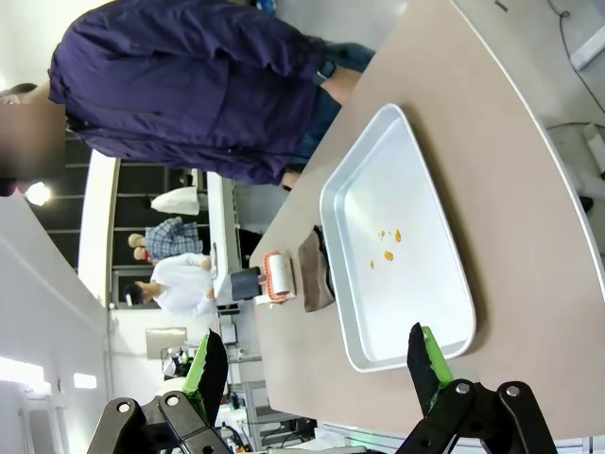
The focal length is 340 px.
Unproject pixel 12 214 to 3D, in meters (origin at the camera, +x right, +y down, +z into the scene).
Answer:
(-2.424, -0.159, 2.153)

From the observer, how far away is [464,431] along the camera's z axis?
0.078 meters

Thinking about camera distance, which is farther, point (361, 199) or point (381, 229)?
point (361, 199)

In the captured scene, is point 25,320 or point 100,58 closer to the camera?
point 100,58

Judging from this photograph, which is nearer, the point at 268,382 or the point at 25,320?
the point at 268,382

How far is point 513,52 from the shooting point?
3.120ft

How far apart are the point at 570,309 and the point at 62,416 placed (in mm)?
4121

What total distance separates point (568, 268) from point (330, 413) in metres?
0.629

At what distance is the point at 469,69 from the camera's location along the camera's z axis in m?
0.344

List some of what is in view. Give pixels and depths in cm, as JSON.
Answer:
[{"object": "metal tray", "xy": [416, 303], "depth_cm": 45.7}]

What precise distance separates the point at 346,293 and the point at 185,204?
15.638 ft

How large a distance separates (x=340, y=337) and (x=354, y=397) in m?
0.126

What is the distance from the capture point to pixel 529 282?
0.942 feet

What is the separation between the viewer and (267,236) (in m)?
1.153

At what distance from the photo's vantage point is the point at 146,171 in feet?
22.166

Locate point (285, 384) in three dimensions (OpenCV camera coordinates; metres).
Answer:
(-0.052, 0.469, 1.005)

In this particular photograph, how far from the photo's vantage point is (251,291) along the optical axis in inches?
36.57

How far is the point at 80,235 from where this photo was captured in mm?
5635
